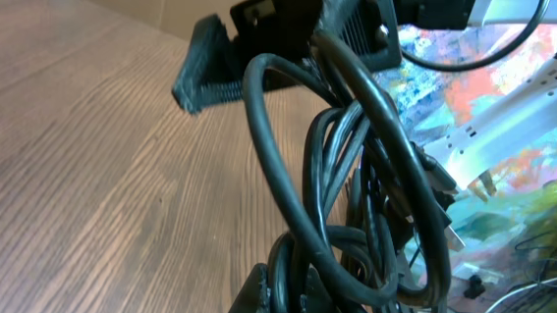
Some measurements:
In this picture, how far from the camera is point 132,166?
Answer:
Roughly 45.3 cm.
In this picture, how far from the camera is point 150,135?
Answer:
Roughly 51.8 cm.
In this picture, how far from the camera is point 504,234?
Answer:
Roughly 129.6 cm.
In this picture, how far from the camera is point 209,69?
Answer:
Roughly 21.7 cm.
